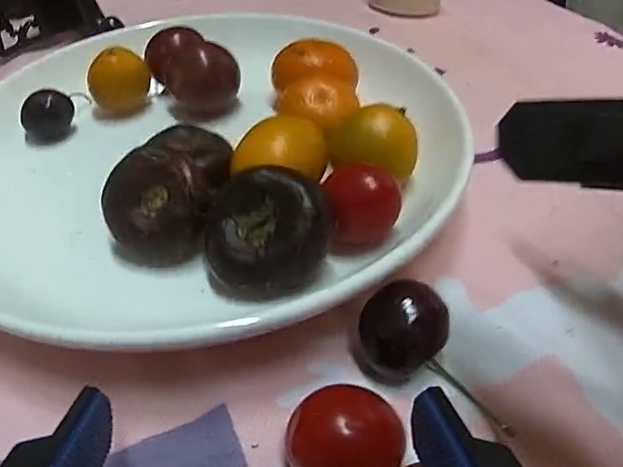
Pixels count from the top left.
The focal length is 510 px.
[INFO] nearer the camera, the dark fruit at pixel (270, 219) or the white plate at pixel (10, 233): dark fruit
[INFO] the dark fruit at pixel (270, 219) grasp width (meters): 0.041
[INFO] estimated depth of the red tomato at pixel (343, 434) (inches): 4.7
